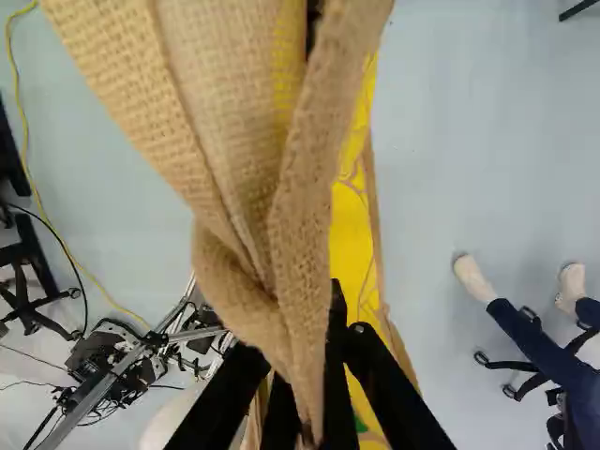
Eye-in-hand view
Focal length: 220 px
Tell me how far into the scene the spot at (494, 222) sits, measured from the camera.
~110.6 centimeters.
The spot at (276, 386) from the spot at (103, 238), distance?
~166.4 centimeters.
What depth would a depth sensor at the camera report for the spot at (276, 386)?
~9.3 centimeters.
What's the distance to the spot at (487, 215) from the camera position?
~109.7 centimeters.
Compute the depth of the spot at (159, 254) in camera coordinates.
~128.4 centimeters.
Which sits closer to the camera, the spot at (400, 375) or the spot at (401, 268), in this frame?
The spot at (400, 375).
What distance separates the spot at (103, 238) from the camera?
~128.3 centimeters.
